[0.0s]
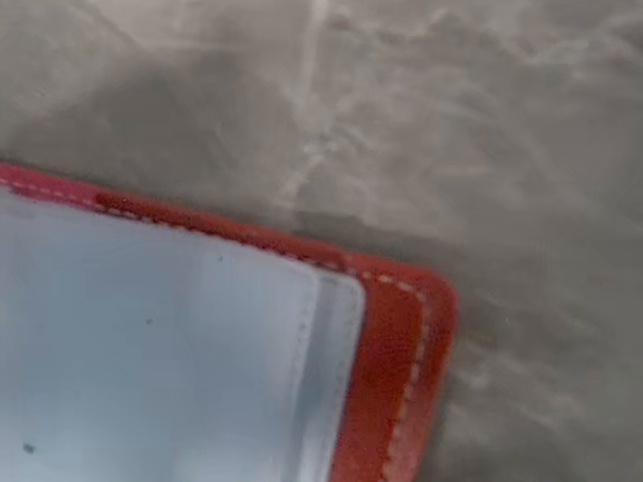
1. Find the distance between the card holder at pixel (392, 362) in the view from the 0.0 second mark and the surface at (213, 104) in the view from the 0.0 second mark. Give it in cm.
4.6 cm.
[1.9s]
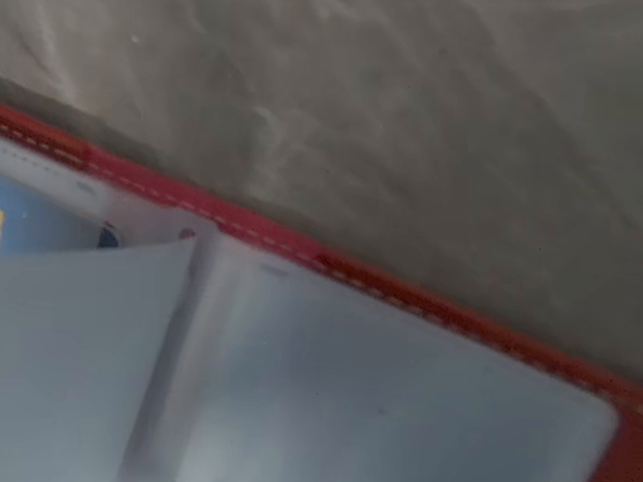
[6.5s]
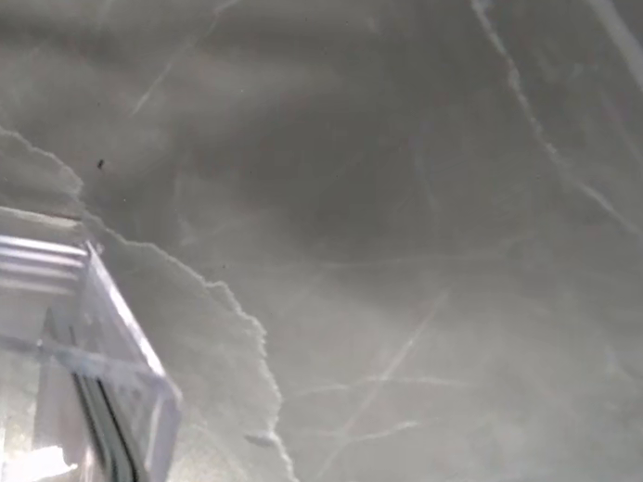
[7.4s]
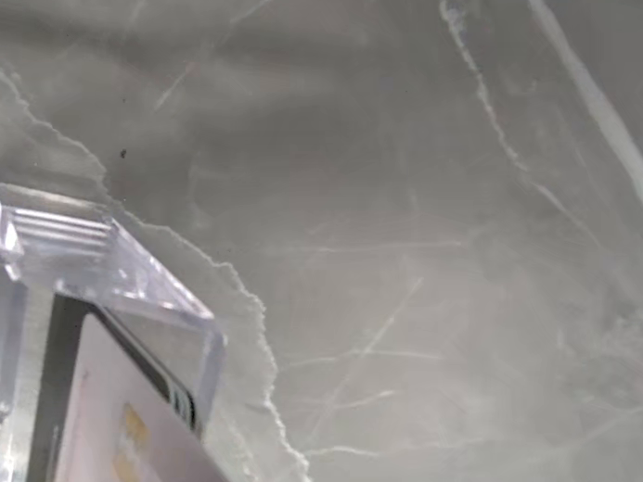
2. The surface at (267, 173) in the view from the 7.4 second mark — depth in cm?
15.3 cm.
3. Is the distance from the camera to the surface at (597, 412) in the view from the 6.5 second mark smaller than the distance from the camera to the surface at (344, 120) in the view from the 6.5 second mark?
No.
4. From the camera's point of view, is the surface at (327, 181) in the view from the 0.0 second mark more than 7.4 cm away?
Yes.
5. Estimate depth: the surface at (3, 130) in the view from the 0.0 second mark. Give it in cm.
10.5 cm.
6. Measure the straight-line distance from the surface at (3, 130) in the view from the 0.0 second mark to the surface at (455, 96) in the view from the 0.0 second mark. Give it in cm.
7.5 cm.
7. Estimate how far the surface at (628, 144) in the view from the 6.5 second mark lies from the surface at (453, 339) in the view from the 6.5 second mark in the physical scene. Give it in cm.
4.9 cm.
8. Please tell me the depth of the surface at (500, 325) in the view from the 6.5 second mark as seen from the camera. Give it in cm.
15.2 cm.
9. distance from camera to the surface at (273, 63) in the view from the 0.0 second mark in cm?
9.7 cm.
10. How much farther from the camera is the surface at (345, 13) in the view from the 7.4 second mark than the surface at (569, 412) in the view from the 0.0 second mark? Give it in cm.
5.2 cm.
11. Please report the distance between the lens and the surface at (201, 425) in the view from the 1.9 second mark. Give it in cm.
11.1 cm.
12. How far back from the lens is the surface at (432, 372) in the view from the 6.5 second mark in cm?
15.1 cm.
